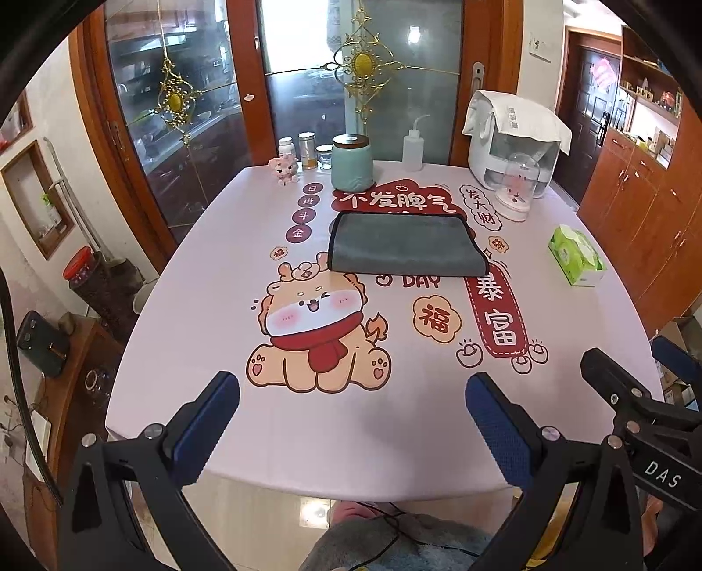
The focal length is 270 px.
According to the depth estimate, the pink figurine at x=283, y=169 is 27 inches from the camera.
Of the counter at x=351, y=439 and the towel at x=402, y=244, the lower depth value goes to the counter.
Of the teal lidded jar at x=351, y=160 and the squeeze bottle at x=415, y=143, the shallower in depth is the teal lidded jar.
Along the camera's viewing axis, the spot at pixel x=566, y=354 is 14 inches out.
